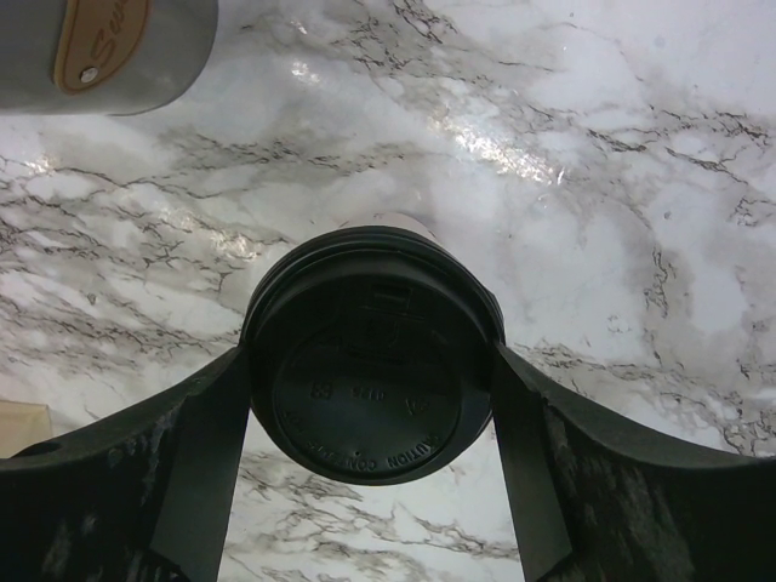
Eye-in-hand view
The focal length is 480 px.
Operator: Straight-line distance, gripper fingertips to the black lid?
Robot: 1.1 cm
